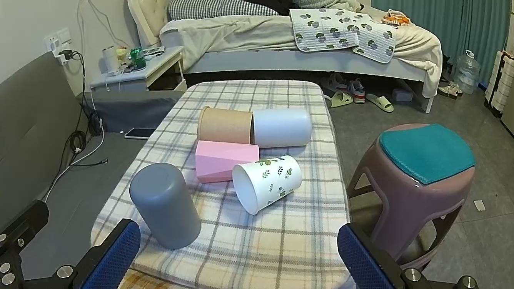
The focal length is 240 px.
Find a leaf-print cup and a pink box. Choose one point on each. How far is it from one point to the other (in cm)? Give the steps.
Leaf-print cup: at (262, 182), depth: about 29.7 cm
Pink box: at (215, 157), depth: about 35.0 cm
Offset across the image: about 7.1 cm
Depth offset = 35.0 - 29.7 = 5.3 cm
Straight-line distance = sqrt(offset across the image^2 + depth offset^2) = sqrt(7.1^2 + 5.3^2) = 8.9 cm
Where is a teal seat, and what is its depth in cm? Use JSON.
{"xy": [431, 154], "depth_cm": 43.4}
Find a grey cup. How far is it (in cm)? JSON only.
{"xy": [159, 194], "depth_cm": 24.6}
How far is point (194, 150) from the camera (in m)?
0.46
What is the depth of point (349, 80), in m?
1.57
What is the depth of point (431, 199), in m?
0.38
